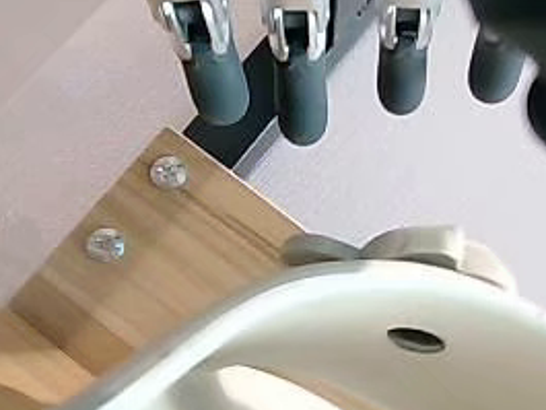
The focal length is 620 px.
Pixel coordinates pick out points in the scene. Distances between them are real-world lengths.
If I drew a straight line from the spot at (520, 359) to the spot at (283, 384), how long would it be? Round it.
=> That's roughly 6 centimetres.
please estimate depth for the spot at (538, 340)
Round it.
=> Roughly 10 centimetres from the viewpoint.
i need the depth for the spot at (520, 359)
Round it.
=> Looks like 10 centimetres.
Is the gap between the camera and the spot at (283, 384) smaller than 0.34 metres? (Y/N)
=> Y
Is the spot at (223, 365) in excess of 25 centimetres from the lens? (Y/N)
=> N
